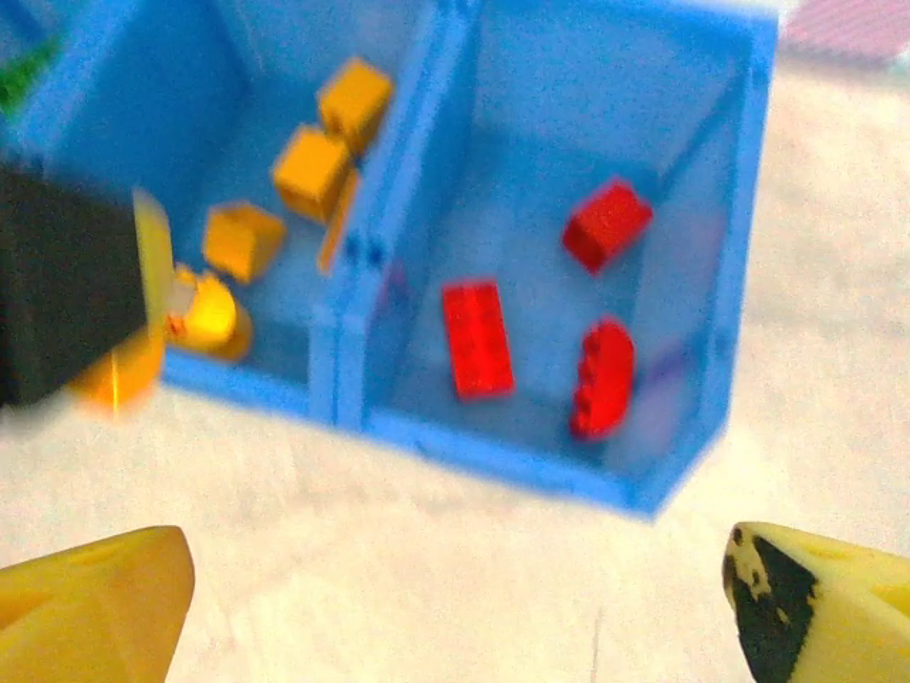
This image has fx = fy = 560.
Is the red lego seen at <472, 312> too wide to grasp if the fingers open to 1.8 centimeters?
yes
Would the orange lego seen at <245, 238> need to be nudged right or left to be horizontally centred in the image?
right
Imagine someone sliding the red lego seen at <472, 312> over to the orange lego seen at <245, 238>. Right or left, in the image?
left
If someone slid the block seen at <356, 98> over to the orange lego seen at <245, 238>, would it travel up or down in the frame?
down
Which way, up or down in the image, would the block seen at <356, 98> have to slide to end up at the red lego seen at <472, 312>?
down
